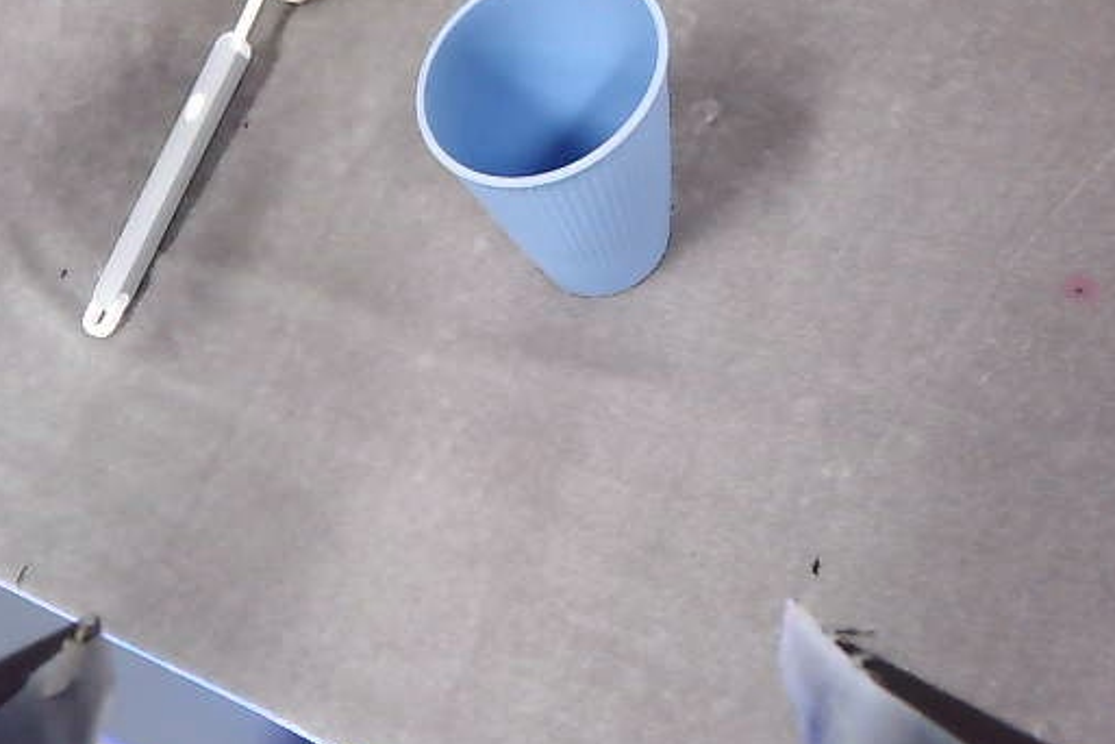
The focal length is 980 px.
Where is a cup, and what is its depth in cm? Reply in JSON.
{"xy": [542, 94], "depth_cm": 37.2}
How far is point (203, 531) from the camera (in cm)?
43.3
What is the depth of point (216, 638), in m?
0.42
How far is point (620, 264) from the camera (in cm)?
37.5
